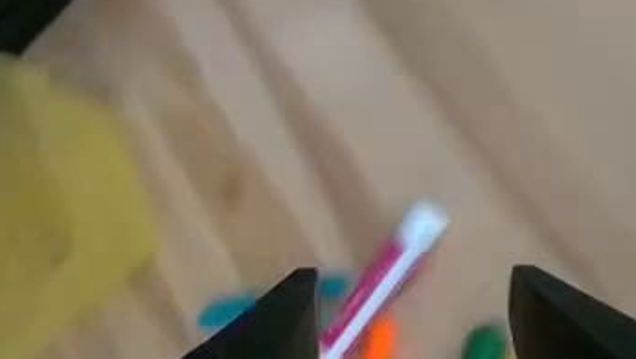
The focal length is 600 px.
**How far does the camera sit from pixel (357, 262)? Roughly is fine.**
295 millimeters.

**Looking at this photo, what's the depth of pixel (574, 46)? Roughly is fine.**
261 millimeters.

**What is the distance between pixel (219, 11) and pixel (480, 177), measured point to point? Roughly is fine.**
182 millimeters.

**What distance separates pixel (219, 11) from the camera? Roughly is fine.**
354 millimeters.

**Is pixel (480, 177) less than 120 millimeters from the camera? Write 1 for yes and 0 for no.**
0

